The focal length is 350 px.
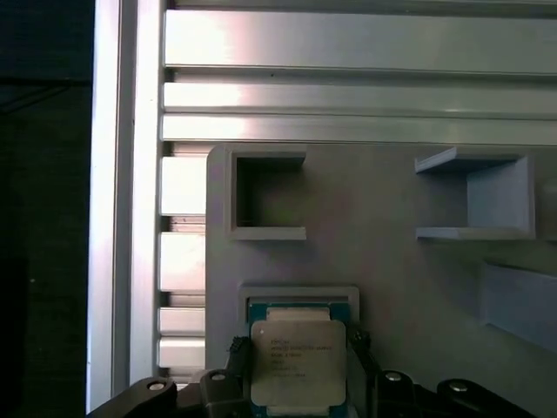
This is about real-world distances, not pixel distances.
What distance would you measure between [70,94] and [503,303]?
1.192 metres

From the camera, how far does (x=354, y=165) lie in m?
0.178

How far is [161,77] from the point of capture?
18.4cm

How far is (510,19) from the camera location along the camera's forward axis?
187 millimetres

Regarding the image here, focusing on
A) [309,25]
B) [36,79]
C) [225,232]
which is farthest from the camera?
[36,79]

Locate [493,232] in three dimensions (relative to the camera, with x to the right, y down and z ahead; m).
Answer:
(0.087, 0.008, 0.139)

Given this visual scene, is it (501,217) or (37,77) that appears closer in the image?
(501,217)

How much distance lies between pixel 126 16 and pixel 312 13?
0.330 feet

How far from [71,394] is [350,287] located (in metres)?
1.157

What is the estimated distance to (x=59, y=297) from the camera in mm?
1001

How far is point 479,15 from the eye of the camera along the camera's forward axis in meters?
0.187

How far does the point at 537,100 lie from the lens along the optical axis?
18.6 cm

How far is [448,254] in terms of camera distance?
177 mm

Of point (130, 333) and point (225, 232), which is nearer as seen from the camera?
point (225, 232)

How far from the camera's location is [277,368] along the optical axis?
0.152 meters

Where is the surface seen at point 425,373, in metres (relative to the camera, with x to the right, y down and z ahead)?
(0.076, 0.082, 0.176)

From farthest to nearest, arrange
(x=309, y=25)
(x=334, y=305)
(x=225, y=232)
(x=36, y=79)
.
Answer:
(x=36, y=79)
(x=309, y=25)
(x=334, y=305)
(x=225, y=232)

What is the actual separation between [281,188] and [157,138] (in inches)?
2.81

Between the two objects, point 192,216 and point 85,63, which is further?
point 85,63

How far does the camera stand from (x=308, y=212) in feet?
0.582

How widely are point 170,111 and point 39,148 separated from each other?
1063 mm

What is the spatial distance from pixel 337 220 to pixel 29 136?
1162 mm

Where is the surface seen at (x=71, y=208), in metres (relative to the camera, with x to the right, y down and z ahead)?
(-0.607, -0.015, 1.009)
